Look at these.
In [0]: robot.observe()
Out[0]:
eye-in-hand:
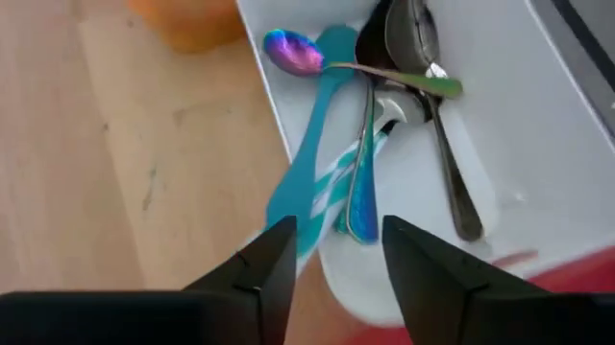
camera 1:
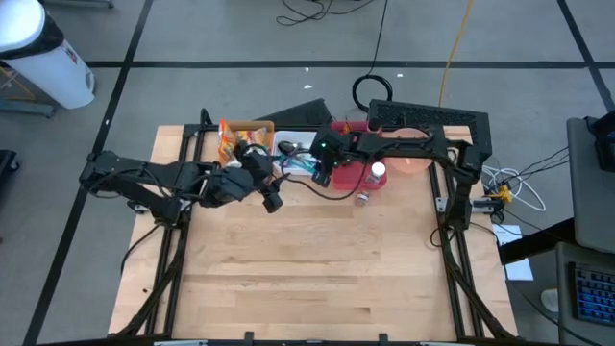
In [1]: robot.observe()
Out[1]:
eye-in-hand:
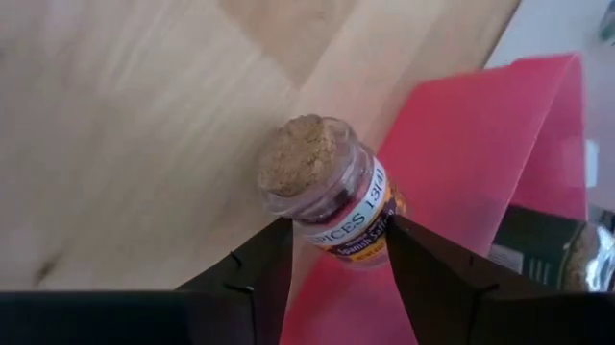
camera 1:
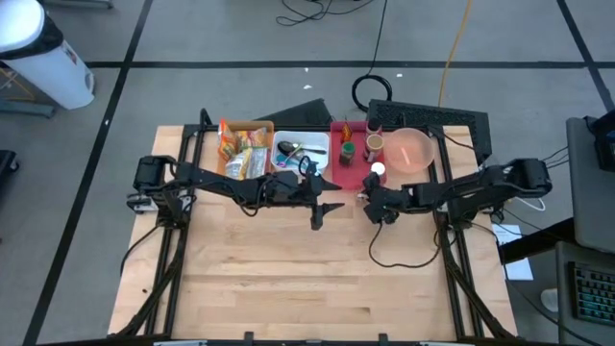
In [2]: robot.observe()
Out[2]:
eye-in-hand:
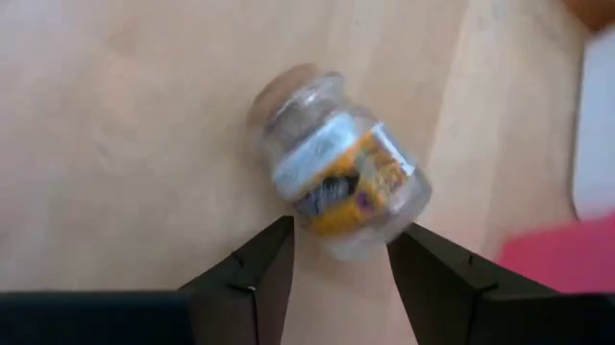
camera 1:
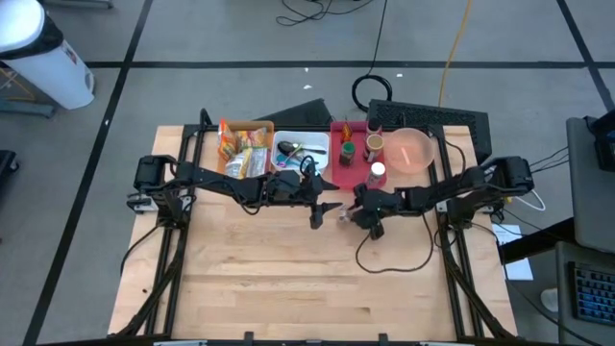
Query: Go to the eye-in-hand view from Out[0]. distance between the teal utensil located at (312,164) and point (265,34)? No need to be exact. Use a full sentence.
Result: The teal utensil located at (312,164) and point (265,34) sit about 9 centimeters from each other.
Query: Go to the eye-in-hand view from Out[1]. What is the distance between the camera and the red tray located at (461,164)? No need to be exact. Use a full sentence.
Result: Seen from the camera, the red tray located at (461,164) lies at a depth of 12 centimeters.
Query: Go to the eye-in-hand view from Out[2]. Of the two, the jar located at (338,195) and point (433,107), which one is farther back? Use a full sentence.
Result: Given the jar located at (338,195) and point (433,107), the farther one from the lens is point (433,107).
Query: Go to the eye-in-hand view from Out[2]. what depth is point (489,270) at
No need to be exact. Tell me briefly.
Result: Point (489,270) has a depth from the camera of 7 centimeters.
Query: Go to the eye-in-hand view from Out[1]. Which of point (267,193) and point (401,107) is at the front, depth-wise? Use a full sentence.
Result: Of point (267,193) and point (401,107), the lower depth value goes to point (267,193).
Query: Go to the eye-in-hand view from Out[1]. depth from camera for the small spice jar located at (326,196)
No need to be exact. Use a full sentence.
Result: Relative to the camera, the small spice jar located at (326,196) sits at a depth of 9 centimeters.
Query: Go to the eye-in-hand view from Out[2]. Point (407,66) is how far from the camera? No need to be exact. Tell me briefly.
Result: The distance between the lens and point (407,66) is 17 centimeters.
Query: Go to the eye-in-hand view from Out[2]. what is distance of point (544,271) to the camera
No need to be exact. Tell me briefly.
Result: The z-distance from the camera to point (544,271) is 13 centimeters.
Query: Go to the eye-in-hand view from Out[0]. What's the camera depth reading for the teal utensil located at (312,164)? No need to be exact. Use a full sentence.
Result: The teal utensil located at (312,164) appears at a camera distance of 15 centimeters.
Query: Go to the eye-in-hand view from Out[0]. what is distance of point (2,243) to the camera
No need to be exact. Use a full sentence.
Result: From where the picture was taken, point (2,243) is about 20 centimeters away.
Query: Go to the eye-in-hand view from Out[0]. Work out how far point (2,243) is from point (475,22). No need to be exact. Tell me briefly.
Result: distance from point (2,243) to point (475,22) is roughly 32 centimeters
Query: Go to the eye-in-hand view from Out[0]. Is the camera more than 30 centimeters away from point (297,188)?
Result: Nope
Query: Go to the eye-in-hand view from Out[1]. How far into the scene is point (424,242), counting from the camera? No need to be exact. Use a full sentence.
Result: Judging by eye, point (424,242) is 8 centimeters from the camera.
